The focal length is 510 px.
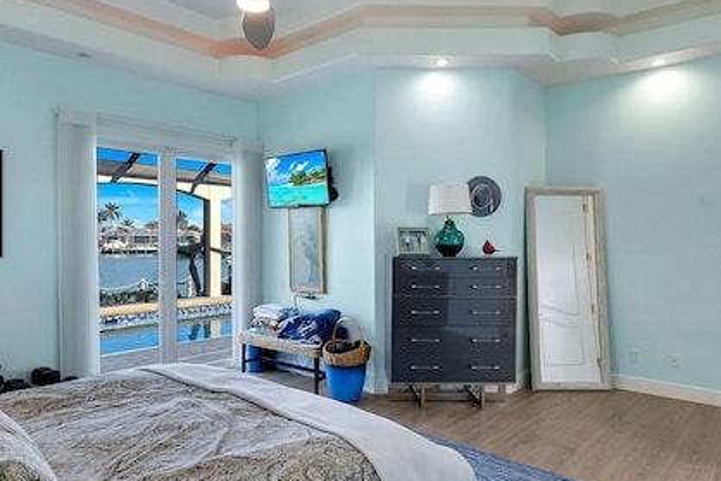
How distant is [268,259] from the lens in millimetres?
5484

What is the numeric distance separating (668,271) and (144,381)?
14.4ft

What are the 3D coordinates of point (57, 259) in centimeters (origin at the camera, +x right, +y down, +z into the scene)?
(-249, 16, 402)

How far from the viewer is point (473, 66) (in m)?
4.56

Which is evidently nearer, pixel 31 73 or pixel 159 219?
pixel 31 73

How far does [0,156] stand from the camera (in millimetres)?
3710

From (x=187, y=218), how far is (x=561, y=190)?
12.2ft

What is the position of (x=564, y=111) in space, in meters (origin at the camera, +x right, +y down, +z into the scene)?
(2.01, -1.28, 5.19)

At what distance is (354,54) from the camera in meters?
4.19

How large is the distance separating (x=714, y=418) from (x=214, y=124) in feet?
16.8

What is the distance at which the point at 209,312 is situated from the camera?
5.38m

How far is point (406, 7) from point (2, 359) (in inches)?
164

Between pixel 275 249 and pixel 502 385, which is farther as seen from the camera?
pixel 275 249

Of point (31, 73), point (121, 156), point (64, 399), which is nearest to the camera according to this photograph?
point (64, 399)

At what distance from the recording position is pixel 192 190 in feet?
17.1

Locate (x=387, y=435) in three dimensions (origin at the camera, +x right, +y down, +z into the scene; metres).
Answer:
(0.10, 0.77, 2.00)

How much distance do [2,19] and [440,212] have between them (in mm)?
3518

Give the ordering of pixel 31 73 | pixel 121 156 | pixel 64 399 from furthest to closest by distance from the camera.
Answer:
pixel 121 156 > pixel 31 73 > pixel 64 399

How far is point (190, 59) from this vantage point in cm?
456

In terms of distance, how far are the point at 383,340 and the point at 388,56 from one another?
96.4 inches

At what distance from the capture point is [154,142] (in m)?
4.77

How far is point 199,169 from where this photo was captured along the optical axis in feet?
17.3

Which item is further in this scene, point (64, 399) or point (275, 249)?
point (275, 249)
